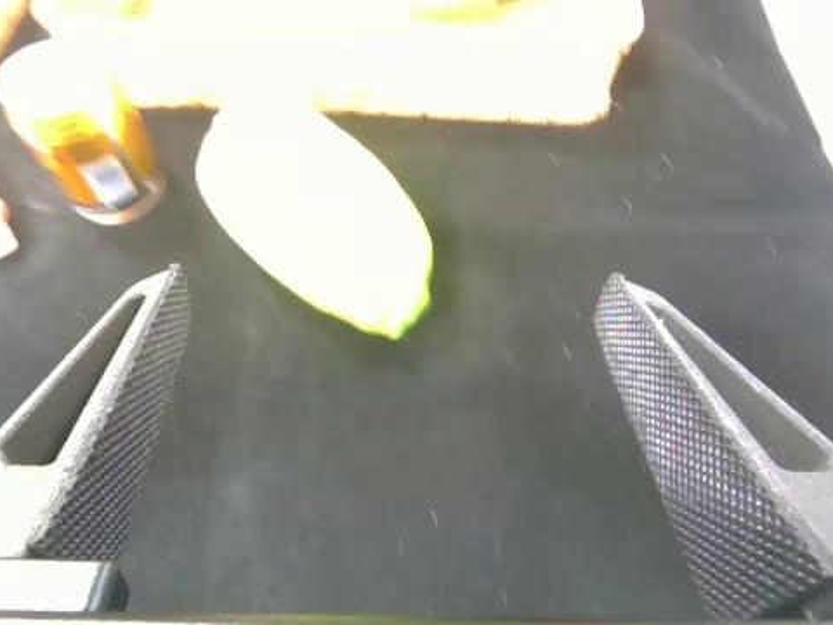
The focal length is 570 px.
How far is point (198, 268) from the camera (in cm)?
35.7
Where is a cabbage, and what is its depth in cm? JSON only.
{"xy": [311, 209], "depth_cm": 30.1}
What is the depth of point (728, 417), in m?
0.088
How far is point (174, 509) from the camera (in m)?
0.283
